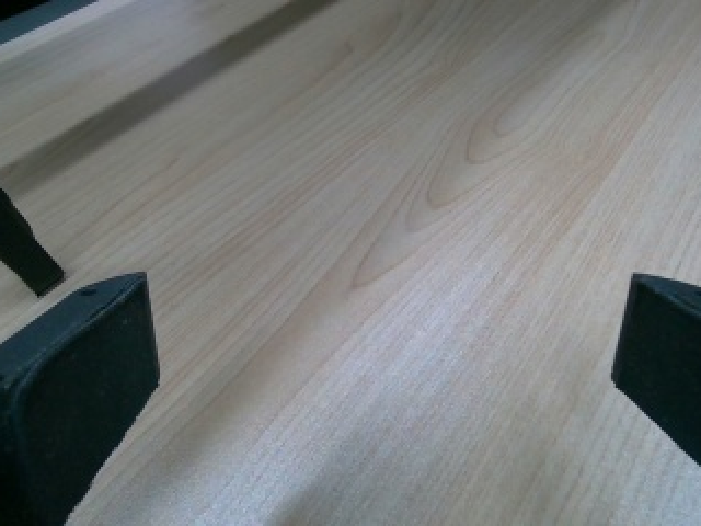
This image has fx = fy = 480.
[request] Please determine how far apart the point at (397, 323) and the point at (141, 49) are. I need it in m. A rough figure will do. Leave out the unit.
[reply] 0.32
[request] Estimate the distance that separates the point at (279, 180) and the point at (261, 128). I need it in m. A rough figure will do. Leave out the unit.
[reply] 0.05
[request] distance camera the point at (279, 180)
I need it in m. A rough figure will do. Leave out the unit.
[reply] 0.20
